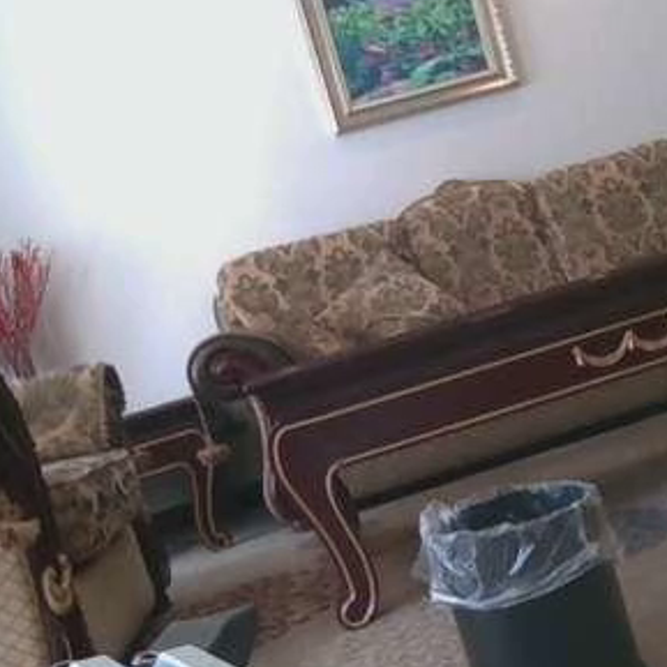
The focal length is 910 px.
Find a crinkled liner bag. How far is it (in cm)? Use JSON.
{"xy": [504, 545], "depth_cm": 105.1}
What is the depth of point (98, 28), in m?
3.556
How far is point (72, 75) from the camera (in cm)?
355.4
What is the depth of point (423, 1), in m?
3.705
